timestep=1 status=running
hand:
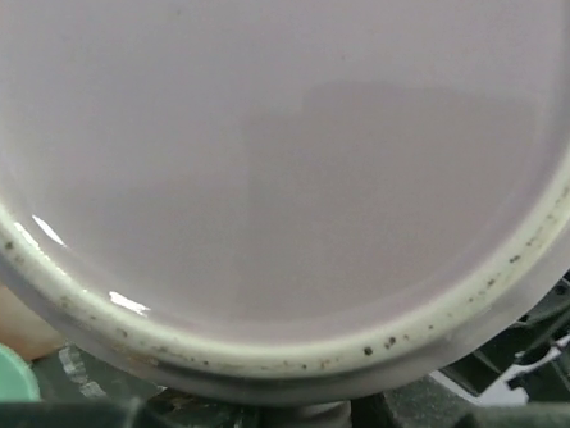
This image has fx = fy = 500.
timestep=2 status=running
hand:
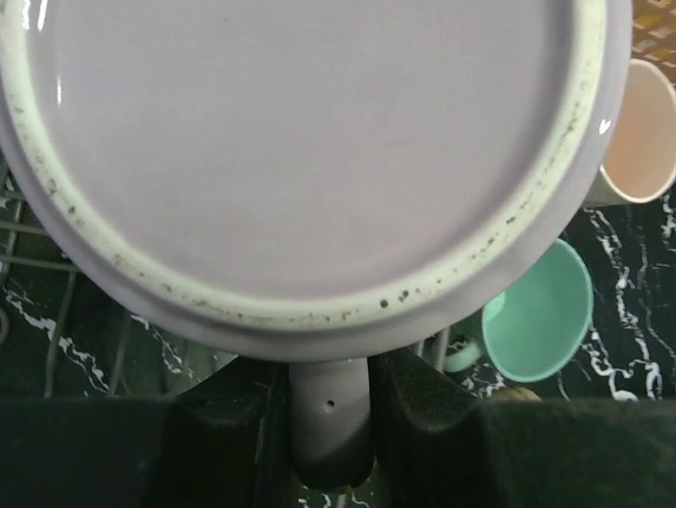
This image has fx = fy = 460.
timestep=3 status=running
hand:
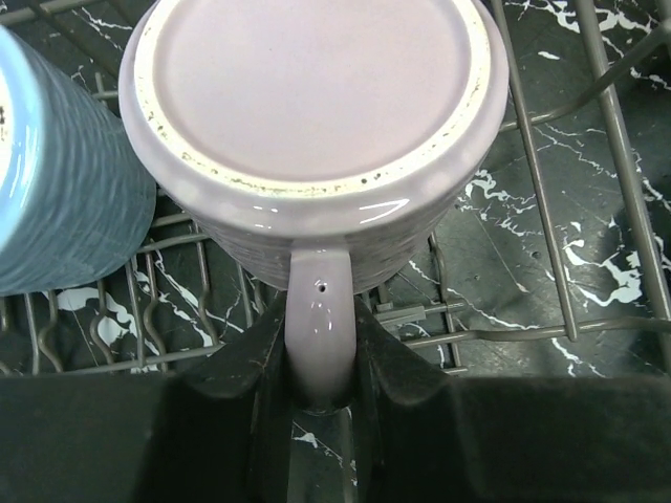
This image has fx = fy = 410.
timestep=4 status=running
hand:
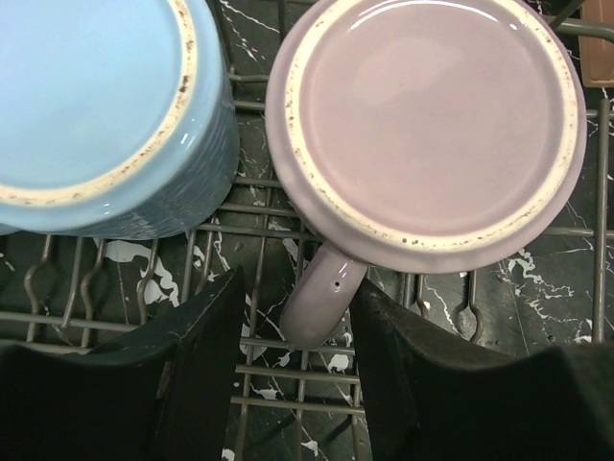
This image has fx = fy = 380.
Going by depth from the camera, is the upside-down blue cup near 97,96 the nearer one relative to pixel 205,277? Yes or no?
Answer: yes
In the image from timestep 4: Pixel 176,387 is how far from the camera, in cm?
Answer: Roughly 7.2 cm from the viewpoint.
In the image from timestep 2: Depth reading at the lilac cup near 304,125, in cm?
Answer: Roughly 8.0 cm from the viewpoint.
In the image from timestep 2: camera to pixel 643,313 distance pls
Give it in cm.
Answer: Somewhere near 42.2 cm.
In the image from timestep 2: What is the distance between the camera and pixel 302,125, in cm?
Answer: I'd say 8.0 cm.
